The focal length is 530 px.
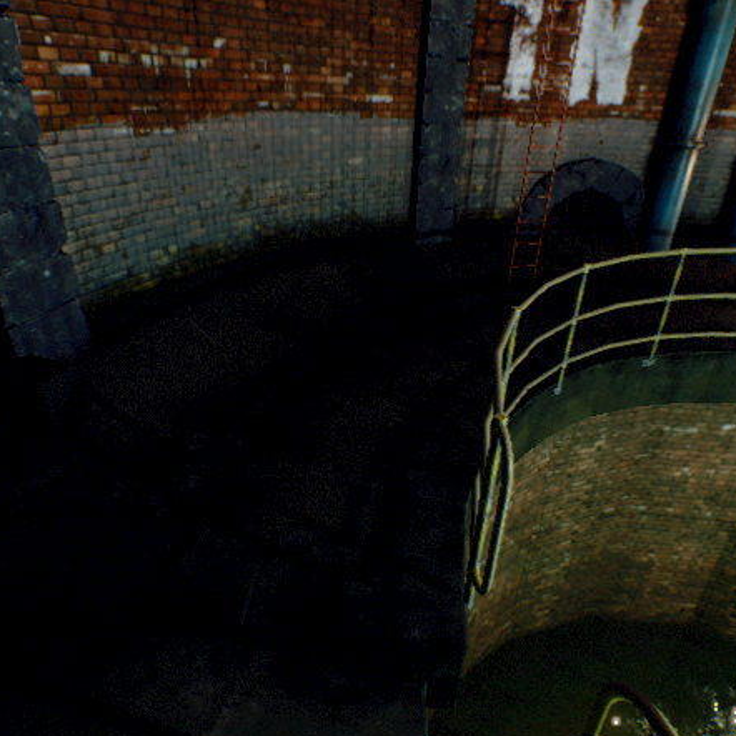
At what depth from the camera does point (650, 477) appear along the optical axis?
7331 mm

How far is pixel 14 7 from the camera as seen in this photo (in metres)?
3.56

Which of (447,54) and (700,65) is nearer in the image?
(447,54)

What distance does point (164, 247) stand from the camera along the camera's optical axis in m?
5.25

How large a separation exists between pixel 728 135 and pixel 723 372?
429cm

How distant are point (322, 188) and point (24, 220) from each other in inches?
146

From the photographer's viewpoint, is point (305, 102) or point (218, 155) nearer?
point (218, 155)

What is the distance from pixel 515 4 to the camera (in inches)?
274

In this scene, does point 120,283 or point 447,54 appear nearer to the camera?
point 120,283

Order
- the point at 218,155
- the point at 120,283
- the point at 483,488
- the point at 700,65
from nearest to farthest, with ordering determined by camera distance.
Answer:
the point at 483,488, the point at 120,283, the point at 218,155, the point at 700,65

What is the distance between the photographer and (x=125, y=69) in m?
4.42

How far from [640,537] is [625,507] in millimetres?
668

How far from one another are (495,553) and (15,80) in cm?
408

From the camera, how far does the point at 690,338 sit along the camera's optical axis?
6.32 meters

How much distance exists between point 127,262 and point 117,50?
5.61ft

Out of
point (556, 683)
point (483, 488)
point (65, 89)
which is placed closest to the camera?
point (483, 488)

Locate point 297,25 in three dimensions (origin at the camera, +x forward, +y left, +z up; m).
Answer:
(5.66, 0.75, 3.68)

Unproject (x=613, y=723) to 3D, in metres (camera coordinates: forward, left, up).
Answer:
(10.11, -4.68, -6.72)

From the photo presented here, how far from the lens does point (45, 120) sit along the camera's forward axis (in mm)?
3928

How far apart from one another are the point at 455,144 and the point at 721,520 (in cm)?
659

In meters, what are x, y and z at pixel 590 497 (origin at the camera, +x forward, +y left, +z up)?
(7.25, -3.06, -1.75)

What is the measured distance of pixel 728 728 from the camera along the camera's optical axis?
29.9 feet

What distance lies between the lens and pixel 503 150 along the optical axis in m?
7.88
